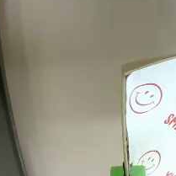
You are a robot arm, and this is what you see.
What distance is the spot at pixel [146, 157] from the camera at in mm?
Its depth is about 162 millimetres.
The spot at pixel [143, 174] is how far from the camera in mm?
That's 126 millimetres.
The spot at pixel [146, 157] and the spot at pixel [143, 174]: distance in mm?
Just about 37 millimetres.
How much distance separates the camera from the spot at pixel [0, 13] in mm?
313 millimetres, roughly.
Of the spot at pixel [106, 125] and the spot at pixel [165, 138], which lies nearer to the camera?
It looks like the spot at pixel [165, 138] is nearer.
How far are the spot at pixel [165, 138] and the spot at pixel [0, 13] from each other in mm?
Just about 232 millimetres.
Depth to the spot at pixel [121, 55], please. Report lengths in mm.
It's 327 millimetres away.
